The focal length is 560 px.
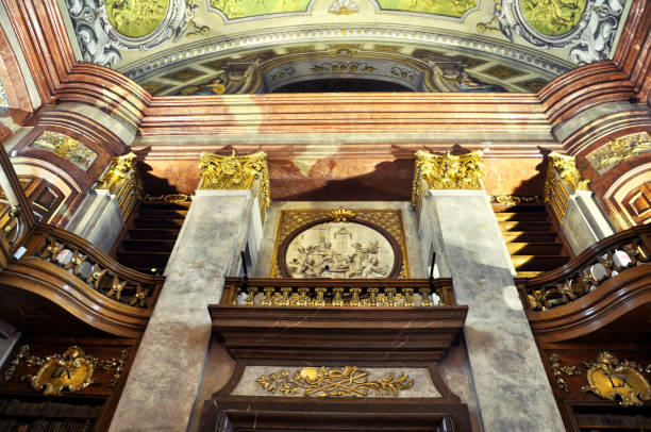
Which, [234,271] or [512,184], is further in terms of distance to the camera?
[512,184]

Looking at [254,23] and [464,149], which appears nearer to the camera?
[464,149]

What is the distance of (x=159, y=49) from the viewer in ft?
37.3

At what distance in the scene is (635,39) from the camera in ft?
27.9

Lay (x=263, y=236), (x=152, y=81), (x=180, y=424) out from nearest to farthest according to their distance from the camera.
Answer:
(x=180, y=424) → (x=263, y=236) → (x=152, y=81)

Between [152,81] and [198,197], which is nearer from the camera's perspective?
[198,197]

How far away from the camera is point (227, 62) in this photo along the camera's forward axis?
11578 mm

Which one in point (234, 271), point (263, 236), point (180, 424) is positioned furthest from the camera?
point (263, 236)

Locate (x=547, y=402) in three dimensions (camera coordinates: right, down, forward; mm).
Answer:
(1965, 1654, 4941)

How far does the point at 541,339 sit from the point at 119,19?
949 cm

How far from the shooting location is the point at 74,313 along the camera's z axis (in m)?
5.40

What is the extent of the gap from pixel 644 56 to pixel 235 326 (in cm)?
717

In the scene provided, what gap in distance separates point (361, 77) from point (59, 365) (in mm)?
8646

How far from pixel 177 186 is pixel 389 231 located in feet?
11.5

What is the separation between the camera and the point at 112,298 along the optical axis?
5816 millimetres

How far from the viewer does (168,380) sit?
5.19 m

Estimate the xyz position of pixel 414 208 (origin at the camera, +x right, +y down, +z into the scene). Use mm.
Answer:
(1403, -126, 8812)

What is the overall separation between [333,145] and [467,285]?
346cm

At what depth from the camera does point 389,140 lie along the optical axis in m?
8.74

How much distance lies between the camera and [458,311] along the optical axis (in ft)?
18.2

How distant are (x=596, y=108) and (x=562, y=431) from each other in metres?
5.43

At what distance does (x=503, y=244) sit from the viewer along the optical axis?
680cm

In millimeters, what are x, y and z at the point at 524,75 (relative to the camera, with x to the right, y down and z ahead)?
(3892, -2750, 10883)
